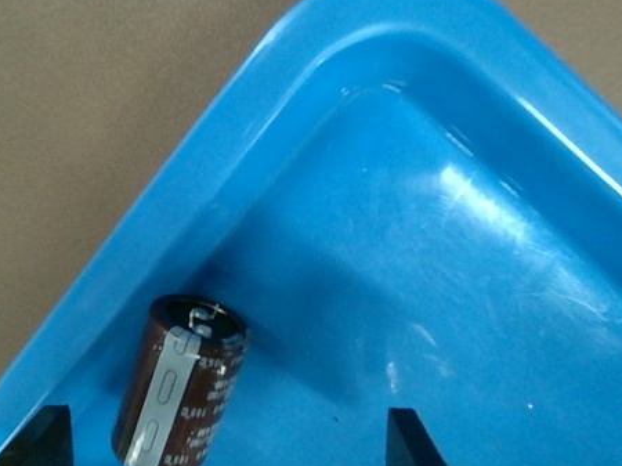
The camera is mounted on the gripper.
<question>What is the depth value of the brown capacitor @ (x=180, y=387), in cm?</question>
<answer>About 13.8 cm</answer>
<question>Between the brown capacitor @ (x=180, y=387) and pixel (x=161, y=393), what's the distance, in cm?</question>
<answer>About 0.6 cm</answer>
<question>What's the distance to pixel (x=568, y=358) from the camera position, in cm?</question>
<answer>About 16.8 cm</answer>
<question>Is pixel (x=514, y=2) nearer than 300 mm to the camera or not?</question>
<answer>Yes</answer>
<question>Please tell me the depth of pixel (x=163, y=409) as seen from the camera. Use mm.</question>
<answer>About 140 mm</answer>
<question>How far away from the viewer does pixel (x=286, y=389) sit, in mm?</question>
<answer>About 171 mm</answer>
